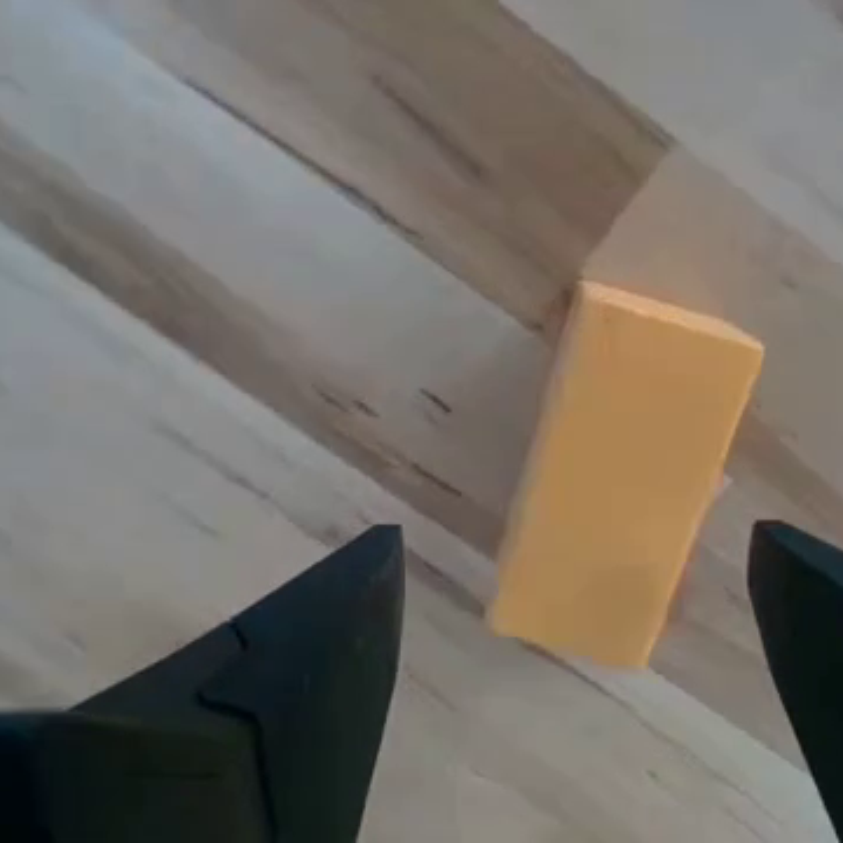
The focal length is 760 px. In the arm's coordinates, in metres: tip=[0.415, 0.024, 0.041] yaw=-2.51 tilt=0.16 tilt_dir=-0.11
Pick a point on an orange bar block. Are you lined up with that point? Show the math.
Orange bar block: pixel (628, 476)
Spot straight below the gripper: (590, 506)
Offset right in the picture ≈ 0.006 m
Offset up in the picture ≈ 0.006 m
Picture right, in the arm's axes = (cos(yaw), sin(yaw)) = (cos(-2.51), sin(-2.51)) = (-0.807, -0.590)
Picture up, in the arm's axes = (-sin(yaw), cos(yaw)) = (0.590, -0.807)
Move = offset right × picture right + offset up × picture up = 0.006 × (-0.807, -0.590) + 0.006 × (0.590, -0.807) = (-0.001, -0.008) m
Goal = tip + move = (0.415, 0.024) + (-0.001, -0.008) = (0.414, 0.016) m
Distance to move = √((-0.001)² + (-0.008)²) = 0.008 m
Lined up (within 0.02 m)? 0.008 < 0.02, so yes
